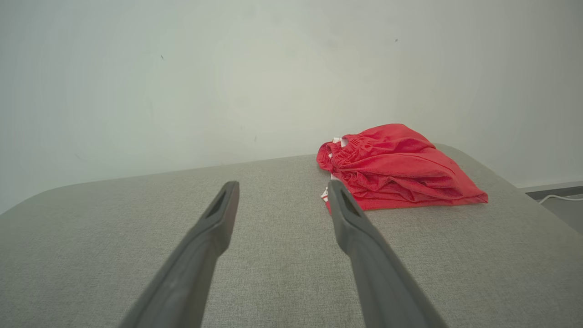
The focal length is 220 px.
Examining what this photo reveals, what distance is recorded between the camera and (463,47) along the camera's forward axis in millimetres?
508

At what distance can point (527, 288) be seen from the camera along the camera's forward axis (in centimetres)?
18.8

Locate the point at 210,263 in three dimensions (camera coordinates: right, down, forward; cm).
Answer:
(-2.6, 3.3, 7.3)

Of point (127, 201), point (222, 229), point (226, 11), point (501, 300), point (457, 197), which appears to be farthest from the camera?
point (226, 11)

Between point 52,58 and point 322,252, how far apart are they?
0.80 metres

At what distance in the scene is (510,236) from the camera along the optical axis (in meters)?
0.24

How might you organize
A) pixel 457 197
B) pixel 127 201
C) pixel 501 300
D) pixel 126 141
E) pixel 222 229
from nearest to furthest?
pixel 222 229 → pixel 501 300 → pixel 457 197 → pixel 127 201 → pixel 126 141

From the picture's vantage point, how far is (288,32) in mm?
505

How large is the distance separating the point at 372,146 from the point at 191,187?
32.0 centimetres

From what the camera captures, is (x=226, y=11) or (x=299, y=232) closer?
(x=299, y=232)

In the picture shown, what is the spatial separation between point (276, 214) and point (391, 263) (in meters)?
0.25

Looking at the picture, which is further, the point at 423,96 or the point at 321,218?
the point at 423,96

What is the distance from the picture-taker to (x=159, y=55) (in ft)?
1.74

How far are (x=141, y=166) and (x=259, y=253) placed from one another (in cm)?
58.6

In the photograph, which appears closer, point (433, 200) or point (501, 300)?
point (501, 300)

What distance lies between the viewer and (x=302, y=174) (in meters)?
0.40

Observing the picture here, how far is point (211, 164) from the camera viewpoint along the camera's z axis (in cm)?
65.7

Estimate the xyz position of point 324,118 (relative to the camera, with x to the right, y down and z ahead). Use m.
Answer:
(0.088, -0.117, 0.592)

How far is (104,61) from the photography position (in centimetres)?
53.9

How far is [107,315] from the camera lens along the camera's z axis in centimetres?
21.8

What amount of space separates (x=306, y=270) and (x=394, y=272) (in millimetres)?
188

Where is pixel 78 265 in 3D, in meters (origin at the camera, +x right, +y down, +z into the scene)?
(-0.273, 0.132, 0.274)

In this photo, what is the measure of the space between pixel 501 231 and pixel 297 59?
485 millimetres
